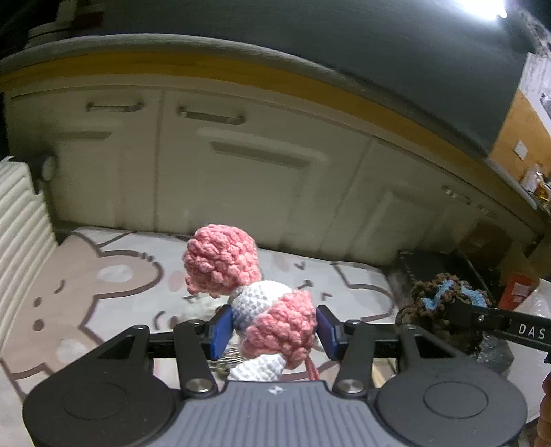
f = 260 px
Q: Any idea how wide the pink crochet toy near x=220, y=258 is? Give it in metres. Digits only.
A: 0.048
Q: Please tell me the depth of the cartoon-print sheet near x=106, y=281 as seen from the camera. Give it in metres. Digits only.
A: 0.367
